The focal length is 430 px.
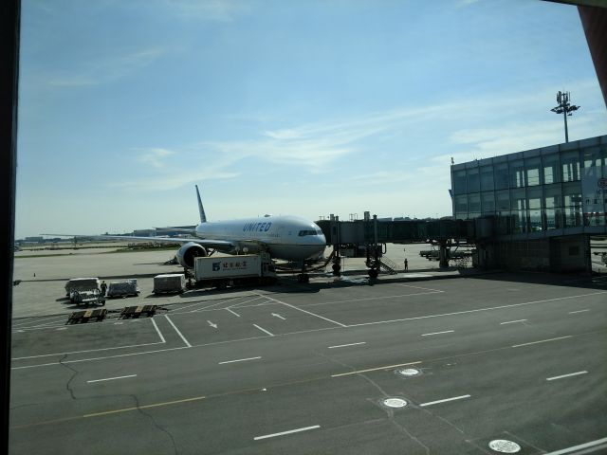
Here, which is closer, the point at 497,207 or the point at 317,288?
the point at 317,288

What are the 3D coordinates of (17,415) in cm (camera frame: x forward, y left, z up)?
(1155, 768, -506)

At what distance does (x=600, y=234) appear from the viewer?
39.7 meters

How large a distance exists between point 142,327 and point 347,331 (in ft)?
36.9

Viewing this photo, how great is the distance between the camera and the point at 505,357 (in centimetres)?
1557

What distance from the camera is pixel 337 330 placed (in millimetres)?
21203

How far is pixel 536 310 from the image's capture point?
979 inches

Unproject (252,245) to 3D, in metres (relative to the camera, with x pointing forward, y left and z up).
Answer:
(45.38, 5.36, -1.85)

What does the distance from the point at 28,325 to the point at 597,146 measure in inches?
1783

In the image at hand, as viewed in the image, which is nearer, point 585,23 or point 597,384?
point 585,23

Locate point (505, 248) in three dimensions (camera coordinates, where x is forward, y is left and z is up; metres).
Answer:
(48.38, -22.69, -2.40)

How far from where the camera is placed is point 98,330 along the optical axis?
2312cm

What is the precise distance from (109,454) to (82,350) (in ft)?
36.6

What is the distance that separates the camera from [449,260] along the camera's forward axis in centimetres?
5872

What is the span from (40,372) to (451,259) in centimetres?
5551

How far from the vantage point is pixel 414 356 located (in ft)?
52.9

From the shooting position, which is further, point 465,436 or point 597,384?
point 597,384

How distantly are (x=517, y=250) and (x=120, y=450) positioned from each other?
4660cm

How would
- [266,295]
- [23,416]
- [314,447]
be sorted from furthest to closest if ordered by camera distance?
[266,295]
[23,416]
[314,447]

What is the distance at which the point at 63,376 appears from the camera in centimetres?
1517

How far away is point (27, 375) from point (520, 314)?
77.2 feet

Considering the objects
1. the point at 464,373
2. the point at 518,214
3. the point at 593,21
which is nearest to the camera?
the point at 593,21

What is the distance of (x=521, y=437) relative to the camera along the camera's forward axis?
31.0ft
